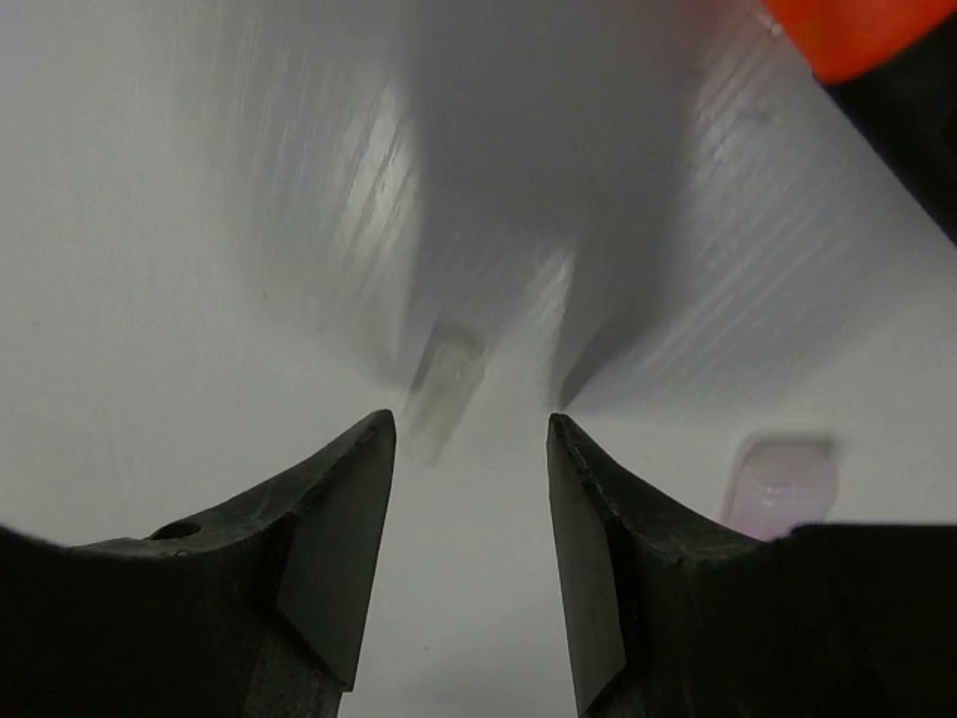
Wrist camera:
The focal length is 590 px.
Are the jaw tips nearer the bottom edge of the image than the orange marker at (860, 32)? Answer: yes
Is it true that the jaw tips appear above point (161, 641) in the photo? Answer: yes
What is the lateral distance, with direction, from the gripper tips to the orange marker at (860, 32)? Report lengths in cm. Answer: right by 5.1 centimeters
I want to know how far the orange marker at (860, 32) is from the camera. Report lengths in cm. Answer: roughly 7.2 centimeters
